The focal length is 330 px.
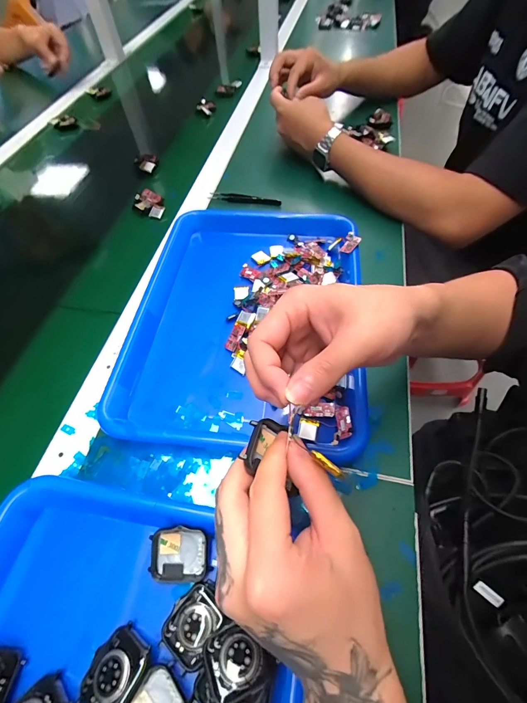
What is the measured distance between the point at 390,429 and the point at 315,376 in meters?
0.166

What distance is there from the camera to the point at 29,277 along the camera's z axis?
1201 mm

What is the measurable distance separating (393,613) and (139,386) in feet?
0.944

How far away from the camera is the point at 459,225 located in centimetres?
42.9

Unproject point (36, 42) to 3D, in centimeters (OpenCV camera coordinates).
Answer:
(-51.4, -69.9, 74.6)

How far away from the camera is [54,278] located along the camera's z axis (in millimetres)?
1246

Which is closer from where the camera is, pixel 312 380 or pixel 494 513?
pixel 312 380

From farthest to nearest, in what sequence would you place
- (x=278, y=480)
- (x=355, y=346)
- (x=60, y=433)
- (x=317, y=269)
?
(x=317, y=269), (x=60, y=433), (x=355, y=346), (x=278, y=480)

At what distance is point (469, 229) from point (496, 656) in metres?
0.451

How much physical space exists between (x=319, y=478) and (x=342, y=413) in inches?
5.26

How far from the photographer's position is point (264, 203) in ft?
1.685

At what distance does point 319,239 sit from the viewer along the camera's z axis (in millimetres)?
453

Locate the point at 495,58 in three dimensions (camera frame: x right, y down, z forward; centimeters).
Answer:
(36.6, -46.1, 51.9)

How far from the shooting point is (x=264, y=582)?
0.141 m

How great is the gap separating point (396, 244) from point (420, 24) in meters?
1.946

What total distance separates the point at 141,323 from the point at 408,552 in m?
0.334

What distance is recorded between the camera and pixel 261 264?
0.434 metres

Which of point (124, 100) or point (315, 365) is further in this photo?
point (124, 100)

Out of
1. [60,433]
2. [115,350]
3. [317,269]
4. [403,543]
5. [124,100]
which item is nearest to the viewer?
[403,543]

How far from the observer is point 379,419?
324 millimetres

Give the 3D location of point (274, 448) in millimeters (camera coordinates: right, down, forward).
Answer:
(6, 57, 193)

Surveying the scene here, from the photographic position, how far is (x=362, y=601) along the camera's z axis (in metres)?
0.161

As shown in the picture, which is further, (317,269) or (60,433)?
(317,269)
